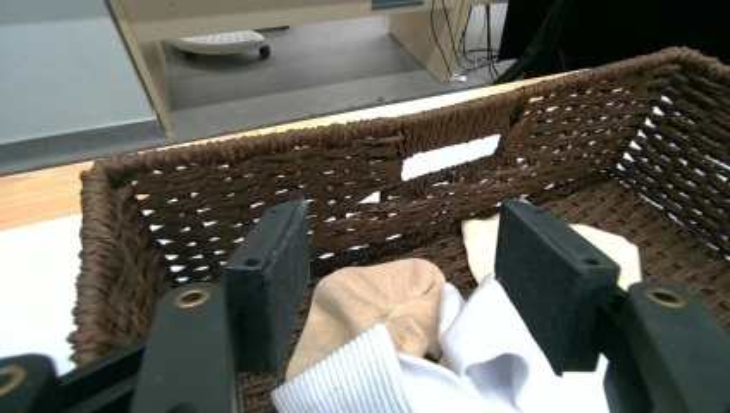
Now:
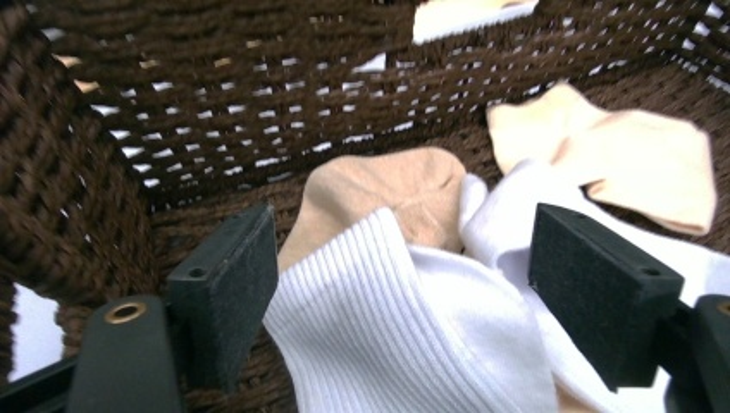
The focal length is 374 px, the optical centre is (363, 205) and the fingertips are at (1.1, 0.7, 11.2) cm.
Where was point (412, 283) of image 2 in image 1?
[401, 388]
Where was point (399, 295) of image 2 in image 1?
[391, 399]
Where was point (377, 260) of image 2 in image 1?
[375, 368]
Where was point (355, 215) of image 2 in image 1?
[356, 323]
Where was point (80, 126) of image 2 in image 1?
[148, 257]
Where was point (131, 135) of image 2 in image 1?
[180, 257]
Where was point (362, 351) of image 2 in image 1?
out of view
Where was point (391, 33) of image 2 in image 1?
[385, 178]
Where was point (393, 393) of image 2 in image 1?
out of view
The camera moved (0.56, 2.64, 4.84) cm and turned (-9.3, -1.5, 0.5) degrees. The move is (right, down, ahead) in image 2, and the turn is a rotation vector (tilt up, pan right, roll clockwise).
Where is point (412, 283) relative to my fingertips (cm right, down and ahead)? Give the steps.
In image 1: (401, 388)
Lens distortion: small
With the camera's turn undone = (401, 388) rotated by (9.3, 1.5, -0.5) degrees = (410, 318)
Parallax in y = 318 − 283 = 35 px
Pixels from centre = 318 − 205 = 113 px
Depth = (focal length × move down − pixels from centre × move ahead) ÷ parallax = (374 × 2.64 − 113 × 4.84) ÷ 35 = (987.36 − 546.92) ÷ 35 = 440.44 ÷ 35 = 12.6 cm
Right of the camera = (x − centre x) × depth ÷ focal length = (412 − 363) × 12.6 ÷ 374 = 1.7 cm
Down from the camera = (y − centre y) × depth ÷ focal length = (283 − 205) × 12.6 ÷ 374 = 2.6 cm
Offset = (right, down, depth) − fingertips = (1.7, 2.6, 12.6) − (1.1, 0.7, 11.2) = (0.6, 1.9, 1.4) cm
Between the fingers? no
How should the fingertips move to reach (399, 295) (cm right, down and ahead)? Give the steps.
In image 1: (391, 399)
Lens distortion: small
With the camera's turn undone = (391, 399) rotated by (9.3, 1.5, -0.5) degrees = (400, 327)
Parallax in y = 327 − 295 = 32 px
Pixels from centre = 327 − 205 = 122 px
Depth = (focal length × move down − pixels from centre × move ahead) ÷ parallax = (374 × 2.64 − 122 × 4.84) ÷ 32 = (987.36 − 590.48) ÷ 32 = 396.88 ÷ 32 = 12.4 cm
Right of the camera = (x − centre x) × depth ÷ focal length = (399 − 363) × 12.4 ÷ 374 = 1.2 cm
Down from the camera = (y − centre y) × depth ÷ focal length = (295 − 205) × 12.4 ÷ 374 = 3.0 cm
Offset = (right, down, depth) − fingertips = (1.2, 3.0, 12.4) − (1.1, 0.7, 11.2) = (0.1, 2.3, 1.2) cm
Between the fingers? no
